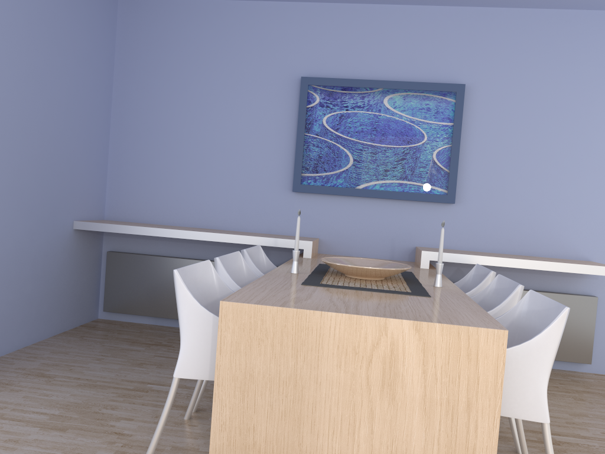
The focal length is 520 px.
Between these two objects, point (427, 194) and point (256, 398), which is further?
point (427, 194)

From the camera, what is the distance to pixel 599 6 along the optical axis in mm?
3813

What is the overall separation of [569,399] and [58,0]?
426 cm

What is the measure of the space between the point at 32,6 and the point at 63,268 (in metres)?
1.80

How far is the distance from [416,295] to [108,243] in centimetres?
299

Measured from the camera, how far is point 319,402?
1.85 m

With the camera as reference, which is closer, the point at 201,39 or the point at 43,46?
the point at 43,46

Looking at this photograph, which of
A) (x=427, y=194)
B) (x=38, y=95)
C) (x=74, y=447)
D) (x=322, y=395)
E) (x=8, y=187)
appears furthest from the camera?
(x=427, y=194)

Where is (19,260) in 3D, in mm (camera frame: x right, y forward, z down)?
(-1827, 3386, 216)

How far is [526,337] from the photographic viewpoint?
2.27m

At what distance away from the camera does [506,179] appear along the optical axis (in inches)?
157

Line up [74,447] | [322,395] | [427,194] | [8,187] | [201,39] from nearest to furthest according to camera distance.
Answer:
[322,395] < [74,447] < [8,187] < [427,194] < [201,39]

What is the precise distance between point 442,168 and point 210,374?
102 inches

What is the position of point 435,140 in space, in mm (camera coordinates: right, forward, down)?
(1009, 3986, -658)

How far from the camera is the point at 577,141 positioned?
3.92 metres

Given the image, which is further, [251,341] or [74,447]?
[74,447]

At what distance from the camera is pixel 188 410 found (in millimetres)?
2552

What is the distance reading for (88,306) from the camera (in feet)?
14.0

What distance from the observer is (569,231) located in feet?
12.9

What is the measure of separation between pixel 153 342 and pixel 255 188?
55.8 inches

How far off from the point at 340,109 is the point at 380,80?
14.6 inches

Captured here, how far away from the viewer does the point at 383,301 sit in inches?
84.3

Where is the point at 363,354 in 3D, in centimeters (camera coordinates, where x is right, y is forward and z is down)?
(21, 183, 44)
